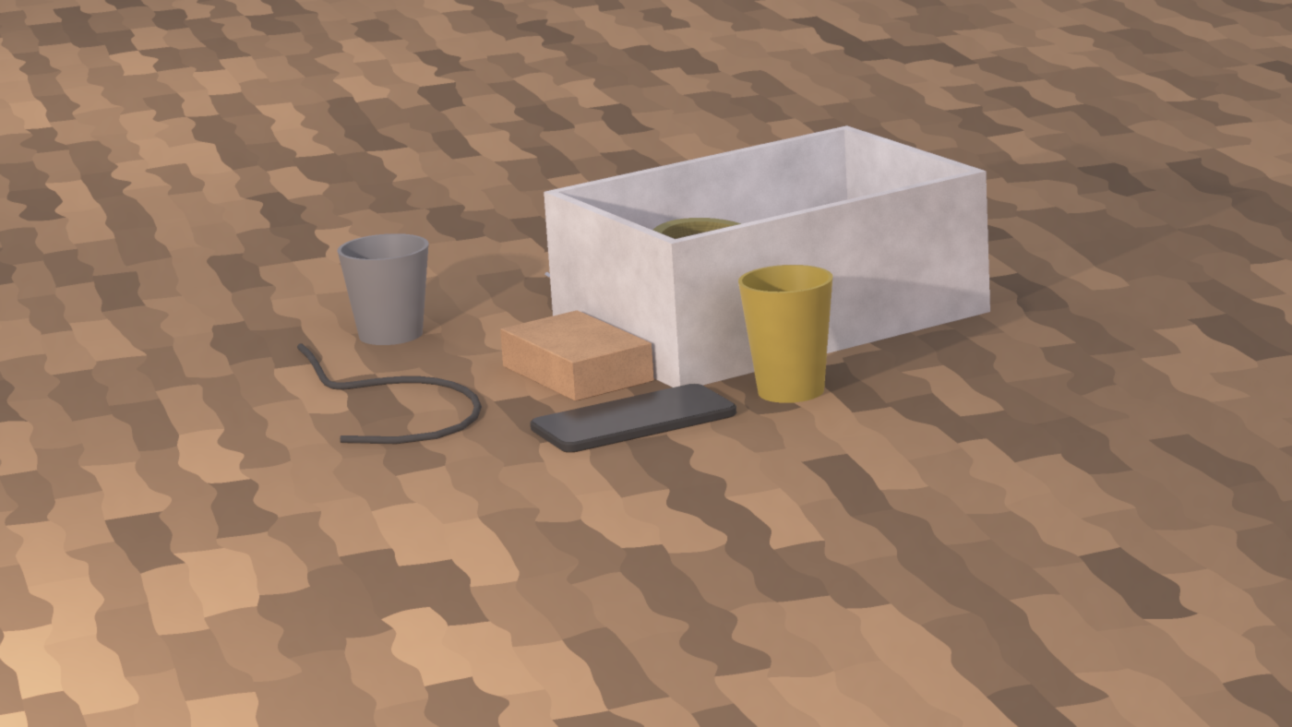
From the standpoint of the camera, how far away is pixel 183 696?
84.93 inches

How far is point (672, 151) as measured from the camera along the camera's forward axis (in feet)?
10.989

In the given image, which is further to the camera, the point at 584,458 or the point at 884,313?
the point at 884,313

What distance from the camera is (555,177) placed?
328.5 cm

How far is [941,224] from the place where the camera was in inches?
108.51

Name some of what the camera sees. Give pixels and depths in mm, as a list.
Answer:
- cup (787, 329): 2593 mm

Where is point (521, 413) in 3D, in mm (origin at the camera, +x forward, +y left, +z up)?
(2633, 96, -39)

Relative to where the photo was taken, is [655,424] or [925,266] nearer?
[655,424]

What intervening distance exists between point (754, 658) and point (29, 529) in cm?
59.9

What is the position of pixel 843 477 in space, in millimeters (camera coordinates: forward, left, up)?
(2458, -143, -82)

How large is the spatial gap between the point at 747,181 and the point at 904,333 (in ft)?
0.704

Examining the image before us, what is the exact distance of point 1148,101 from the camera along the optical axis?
11.221ft

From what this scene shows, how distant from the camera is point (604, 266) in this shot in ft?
8.941

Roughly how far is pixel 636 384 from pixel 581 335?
2.50 inches

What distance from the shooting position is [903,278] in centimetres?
274.9

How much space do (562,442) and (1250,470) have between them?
507 mm

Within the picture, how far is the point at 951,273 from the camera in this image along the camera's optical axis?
277.4 centimetres
